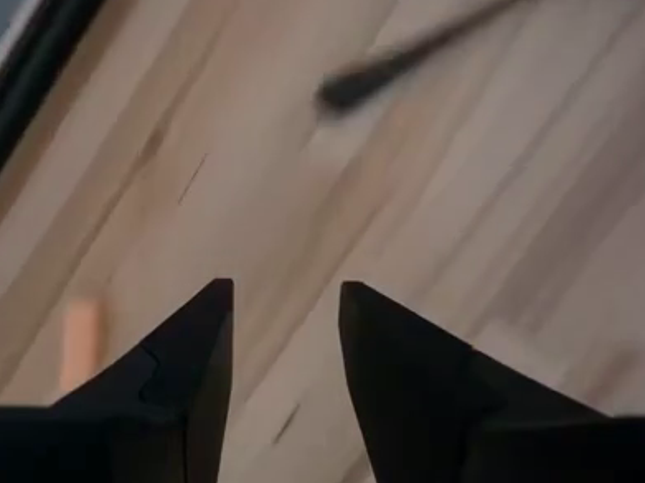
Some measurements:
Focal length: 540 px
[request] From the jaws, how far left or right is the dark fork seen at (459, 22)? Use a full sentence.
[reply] Measured sideways from the fingers, the position of the dark fork seen at (459, 22) is 4 inches right.
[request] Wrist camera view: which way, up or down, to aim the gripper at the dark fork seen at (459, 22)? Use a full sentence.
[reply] For the fingers to point right at the dark fork seen at (459, 22), the wrist-cam view says move up.
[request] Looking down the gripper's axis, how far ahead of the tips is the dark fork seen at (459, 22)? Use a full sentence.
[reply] The dark fork seen at (459, 22) lies ahead of the gripper tips, along the gripper axis, by 7 inches.
